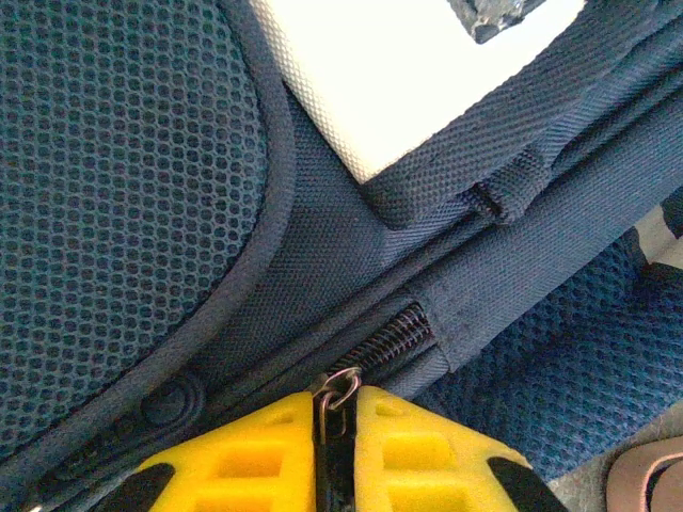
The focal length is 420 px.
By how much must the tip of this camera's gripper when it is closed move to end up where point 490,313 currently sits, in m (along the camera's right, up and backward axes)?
(0.035, 0.022, -0.005)

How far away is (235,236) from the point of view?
0.228ft

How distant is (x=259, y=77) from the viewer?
0.068 m

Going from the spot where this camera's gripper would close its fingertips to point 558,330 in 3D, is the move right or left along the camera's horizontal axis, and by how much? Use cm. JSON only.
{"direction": "right", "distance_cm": 5.9}

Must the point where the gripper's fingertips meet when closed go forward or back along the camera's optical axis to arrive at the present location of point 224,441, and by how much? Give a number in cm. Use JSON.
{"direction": "back", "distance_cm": 2.3}

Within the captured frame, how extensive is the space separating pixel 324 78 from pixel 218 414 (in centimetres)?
6.8

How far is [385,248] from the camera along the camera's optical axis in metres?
0.090

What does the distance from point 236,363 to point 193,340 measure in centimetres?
1.7

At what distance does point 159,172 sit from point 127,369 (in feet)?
0.106

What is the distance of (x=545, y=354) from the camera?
0.109 m

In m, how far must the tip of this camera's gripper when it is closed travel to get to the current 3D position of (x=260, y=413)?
0.021

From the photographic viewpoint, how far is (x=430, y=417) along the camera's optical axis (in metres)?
0.076

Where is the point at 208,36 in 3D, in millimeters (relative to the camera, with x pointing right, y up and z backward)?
(-20, 34, -64)

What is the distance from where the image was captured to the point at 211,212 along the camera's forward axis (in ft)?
0.221

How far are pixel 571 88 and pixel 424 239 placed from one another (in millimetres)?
40

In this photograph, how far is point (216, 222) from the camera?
2.66 inches

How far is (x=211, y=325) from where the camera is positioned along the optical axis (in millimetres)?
71

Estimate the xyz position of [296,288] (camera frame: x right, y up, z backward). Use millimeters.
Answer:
(-8, -6, -86)

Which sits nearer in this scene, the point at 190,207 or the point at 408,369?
the point at 190,207

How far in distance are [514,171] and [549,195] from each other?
0.023 meters

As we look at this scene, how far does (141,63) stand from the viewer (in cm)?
6.1

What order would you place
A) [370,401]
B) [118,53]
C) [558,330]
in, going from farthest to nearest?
[558,330] > [370,401] > [118,53]

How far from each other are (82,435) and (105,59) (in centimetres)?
5.8

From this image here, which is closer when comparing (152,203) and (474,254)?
(152,203)

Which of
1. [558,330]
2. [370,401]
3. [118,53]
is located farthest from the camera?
[558,330]

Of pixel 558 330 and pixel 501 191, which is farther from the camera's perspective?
pixel 558 330

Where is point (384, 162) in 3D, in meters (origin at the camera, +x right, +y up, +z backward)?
(0.009, 0.018, -0.079)
